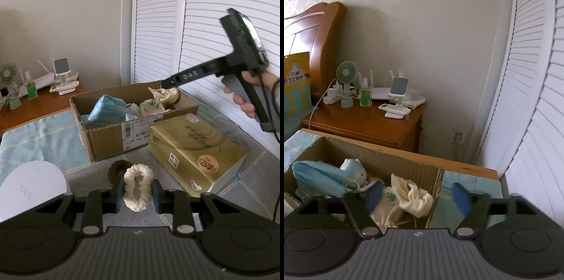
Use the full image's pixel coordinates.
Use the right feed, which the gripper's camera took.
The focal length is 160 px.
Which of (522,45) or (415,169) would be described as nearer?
(415,169)

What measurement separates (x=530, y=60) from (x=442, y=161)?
38.1 centimetres

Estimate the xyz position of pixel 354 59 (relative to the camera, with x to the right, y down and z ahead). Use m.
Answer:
(-0.393, -0.469, 0.775)

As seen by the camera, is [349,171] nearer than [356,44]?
Yes

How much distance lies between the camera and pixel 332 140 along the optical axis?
10.00 inches

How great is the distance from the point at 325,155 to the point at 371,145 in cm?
12.2

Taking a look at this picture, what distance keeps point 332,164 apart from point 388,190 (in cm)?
14.3

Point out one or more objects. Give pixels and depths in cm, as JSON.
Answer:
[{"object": "knotted cream cloth", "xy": [414, 199], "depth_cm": 18.2}]

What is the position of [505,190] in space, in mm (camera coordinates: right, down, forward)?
(187, 111, 318)

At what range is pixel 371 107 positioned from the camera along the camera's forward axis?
68.2cm

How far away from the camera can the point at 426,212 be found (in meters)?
0.17

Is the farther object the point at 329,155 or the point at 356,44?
the point at 356,44

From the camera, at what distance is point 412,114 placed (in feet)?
2.18

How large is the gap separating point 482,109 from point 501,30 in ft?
1.37

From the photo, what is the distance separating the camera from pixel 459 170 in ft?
1.07

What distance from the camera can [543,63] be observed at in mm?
217

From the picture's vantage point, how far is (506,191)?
12.39 inches

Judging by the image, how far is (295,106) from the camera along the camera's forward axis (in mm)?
611
